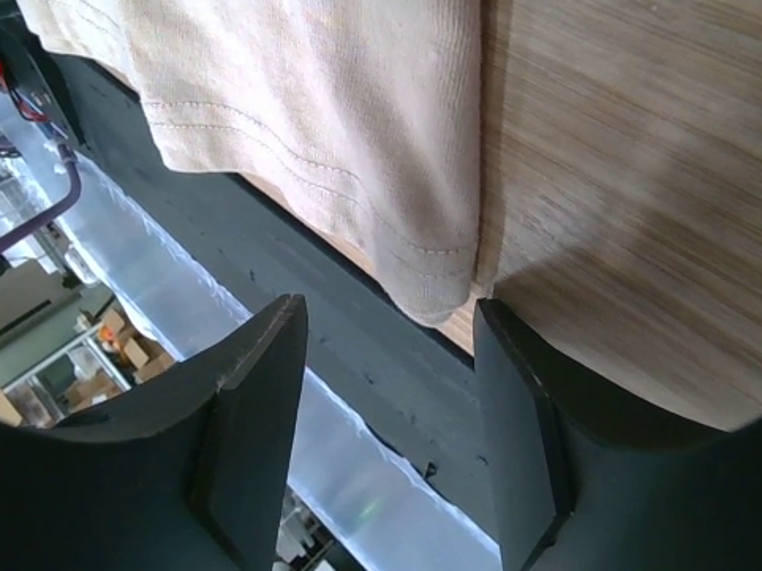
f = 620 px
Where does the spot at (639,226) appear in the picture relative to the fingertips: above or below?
Above.
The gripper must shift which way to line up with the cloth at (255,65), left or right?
Left.
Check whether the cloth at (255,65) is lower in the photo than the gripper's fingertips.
No.
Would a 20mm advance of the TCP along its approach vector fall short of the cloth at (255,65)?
Yes.
